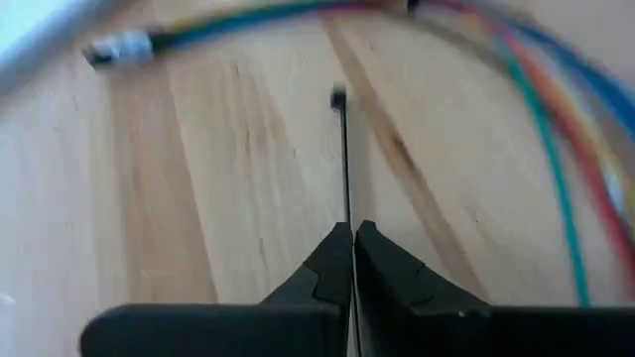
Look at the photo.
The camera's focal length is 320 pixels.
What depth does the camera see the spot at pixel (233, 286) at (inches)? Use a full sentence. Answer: In camera coordinates, the spot at pixel (233, 286) has a depth of 4.6 in.
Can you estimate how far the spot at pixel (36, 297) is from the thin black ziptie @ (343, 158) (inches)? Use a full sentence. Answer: Between the thin black ziptie @ (343, 158) and the spot at pixel (36, 297), the distance is 5.0 in.
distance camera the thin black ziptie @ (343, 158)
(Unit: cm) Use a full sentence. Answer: The z-distance from the camera to the thin black ziptie @ (343, 158) is 13.6 cm.
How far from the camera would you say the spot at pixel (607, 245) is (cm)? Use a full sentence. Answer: The distance between the lens and the spot at pixel (607, 245) is 11.6 cm.
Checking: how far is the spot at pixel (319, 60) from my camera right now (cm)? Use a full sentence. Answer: The depth of the spot at pixel (319, 60) is 16.1 cm.
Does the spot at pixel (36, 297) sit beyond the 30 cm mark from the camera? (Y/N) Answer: N
